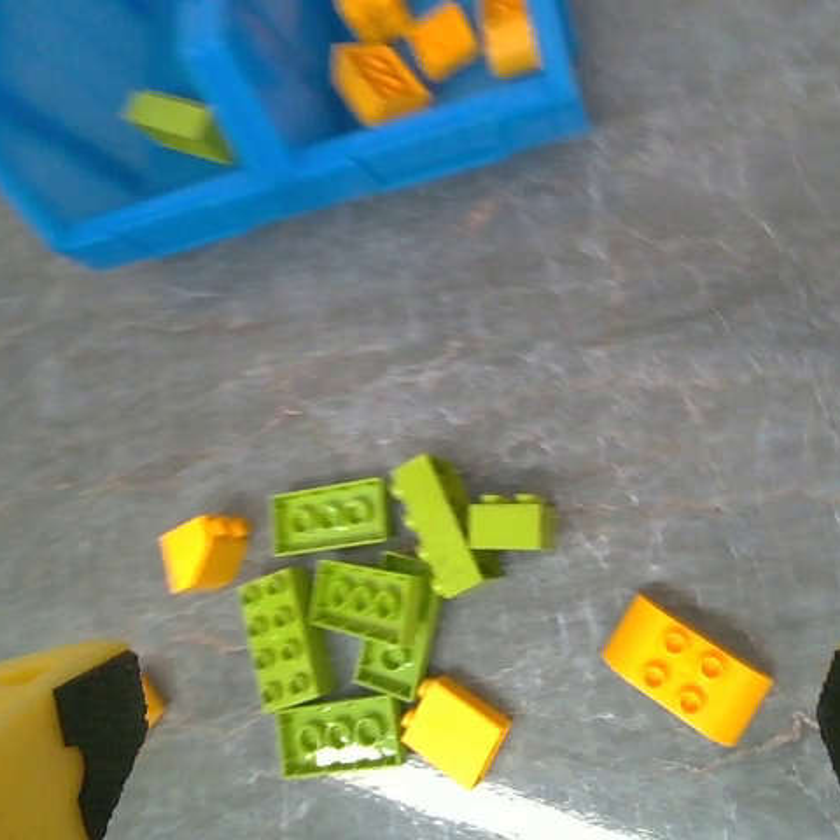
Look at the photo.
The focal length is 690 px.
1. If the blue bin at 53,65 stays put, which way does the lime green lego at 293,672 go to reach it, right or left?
left
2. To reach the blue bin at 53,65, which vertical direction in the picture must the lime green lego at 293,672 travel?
up
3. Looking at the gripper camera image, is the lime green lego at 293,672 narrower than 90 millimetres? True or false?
True.
